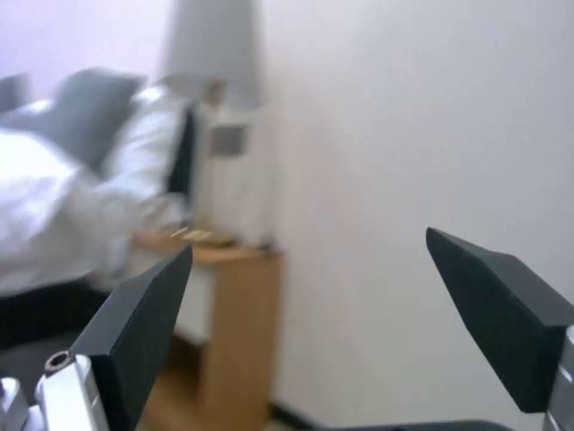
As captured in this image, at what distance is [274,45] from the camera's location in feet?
3.453

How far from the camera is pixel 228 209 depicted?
1.143 metres

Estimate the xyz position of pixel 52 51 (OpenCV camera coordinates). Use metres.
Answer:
(-1.380, -0.705, 1.715)

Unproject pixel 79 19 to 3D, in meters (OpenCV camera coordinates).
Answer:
(-1.121, -0.777, 1.578)

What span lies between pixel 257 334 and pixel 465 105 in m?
0.734

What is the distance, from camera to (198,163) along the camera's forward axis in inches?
48.93

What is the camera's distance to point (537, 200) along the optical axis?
652 millimetres

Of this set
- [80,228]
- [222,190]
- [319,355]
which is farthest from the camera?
[222,190]

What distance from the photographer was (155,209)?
1.076 metres

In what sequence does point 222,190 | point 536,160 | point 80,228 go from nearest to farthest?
point 536,160 < point 80,228 < point 222,190

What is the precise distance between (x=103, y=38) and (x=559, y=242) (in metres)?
1.868

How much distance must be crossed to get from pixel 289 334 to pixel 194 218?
0.561 metres

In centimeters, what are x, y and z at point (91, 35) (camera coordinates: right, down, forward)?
(-102.0, -68.7, 152.3)

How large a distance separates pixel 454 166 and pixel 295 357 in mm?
637

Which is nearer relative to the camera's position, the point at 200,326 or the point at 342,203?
the point at 200,326

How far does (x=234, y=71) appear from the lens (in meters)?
0.805

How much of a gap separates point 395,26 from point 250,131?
21.55 inches

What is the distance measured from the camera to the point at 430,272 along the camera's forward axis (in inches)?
30.06

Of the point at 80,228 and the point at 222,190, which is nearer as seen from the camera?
the point at 80,228

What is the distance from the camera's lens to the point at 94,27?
1.510m

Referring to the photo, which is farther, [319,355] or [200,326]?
[319,355]

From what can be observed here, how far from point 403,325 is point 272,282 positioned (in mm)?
392

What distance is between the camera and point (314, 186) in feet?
3.126
